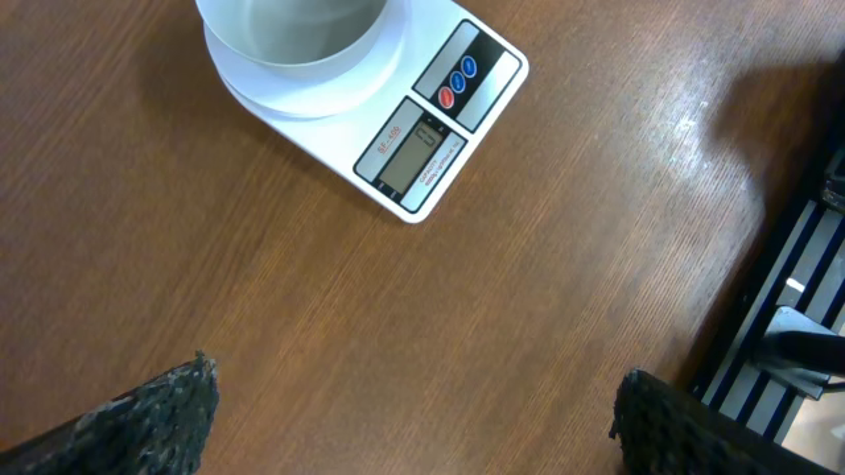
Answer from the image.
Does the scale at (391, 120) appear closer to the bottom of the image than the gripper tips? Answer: No.
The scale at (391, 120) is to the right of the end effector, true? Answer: No.
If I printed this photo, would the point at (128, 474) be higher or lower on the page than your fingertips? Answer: Lower.
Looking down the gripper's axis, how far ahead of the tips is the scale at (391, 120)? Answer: ~24.1 centimeters.
